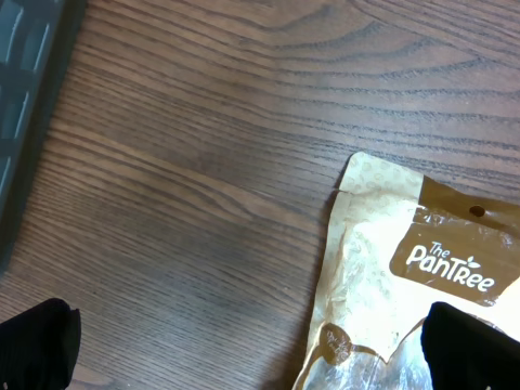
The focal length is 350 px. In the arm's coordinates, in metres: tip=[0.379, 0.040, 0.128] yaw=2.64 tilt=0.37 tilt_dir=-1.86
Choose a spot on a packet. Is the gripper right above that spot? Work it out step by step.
Packet: at (429, 244)
Spot straight below the gripper: (257, 228)
Error right in the image: about 0.099 m
Error up in the image: about -0.002 m
Image right, in the arm's axes = (cos(yaw), sin(yaw)) = (cos(2.64), sin(2.64)) = (-0.877, 0.481)
Image up, in the arm's axes = (-sin(yaw), cos(yaw)) = (-0.481, -0.877)
Move = error right * image right + error up * image up = 0.099 * (-0.877, 0.481) + (-0.002) * (-0.481, -0.877) = (-0.086, 0.049) m
New position = tip + move = (0.379, 0.040) + (-0.086, 0.049) = (0.293, 0.089) m
Length of the move = sqrt((-0.086)^2 + 0.049^2) = 0.099 m
Lined up (within 0.02 m)? 0.099 >= 0.02, so no
